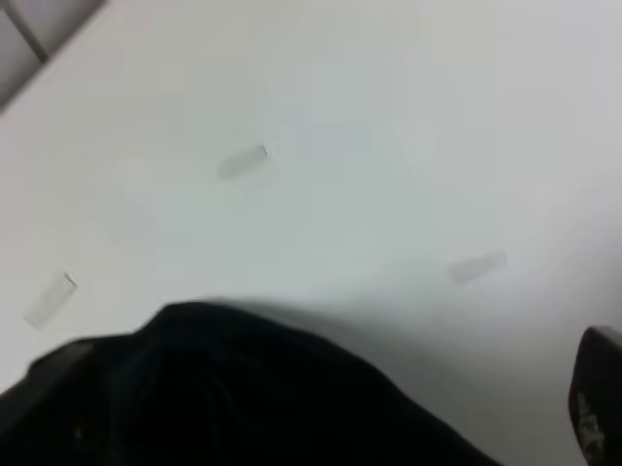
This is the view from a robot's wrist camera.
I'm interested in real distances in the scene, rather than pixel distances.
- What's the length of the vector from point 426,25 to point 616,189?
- 15.5 centimeters
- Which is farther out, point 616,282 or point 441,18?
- point 441,18
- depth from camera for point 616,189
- 31.5 centimeters
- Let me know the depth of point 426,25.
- 38.1 centimeters
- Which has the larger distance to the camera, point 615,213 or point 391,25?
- point 391,25
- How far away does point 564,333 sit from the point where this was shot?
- 29.5 centimeters
